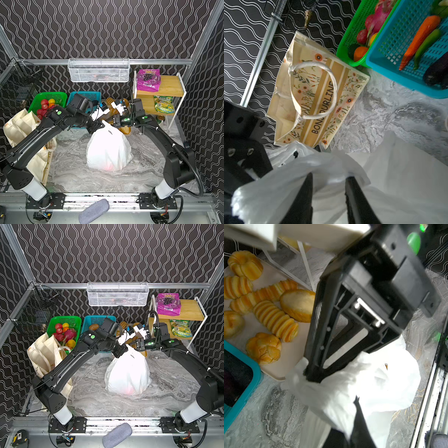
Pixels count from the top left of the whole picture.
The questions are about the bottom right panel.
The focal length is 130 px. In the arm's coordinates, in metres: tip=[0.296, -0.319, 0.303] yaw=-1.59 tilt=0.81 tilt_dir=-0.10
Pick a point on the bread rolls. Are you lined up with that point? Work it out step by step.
Bread rolls: pixel (271, 316)
Where the gripper would land if lowered vertically: (341, 383)
Gap right in the image ≈ -0.204 m
Gap up in the image ≈ 0.170 m
Image right, in the arm's axes = (cos(yaw), sin(yaw)) = (cos(-1.59), sin(-1.59)) = (-0.019, -1.000)
Image up, in the arm's axes = (-sin(yaw), cos(yaw)) = (1.000, -0.019)
Move = gap right · image right + gap up · image up = -0.204 · (-0.019, -1.000) + 0.170 · (1.000, -0.019) = (0.174, 0.201) m
Target = tip + move = (0.296, -0.319) + (0.174, 0.201) = (0.470, -0.118) m
Distance to move = √(0.174² + 0.201²) = 0.266 m
Lined up (within 0.02 m)? 0.266 ≥ 0.02, so no
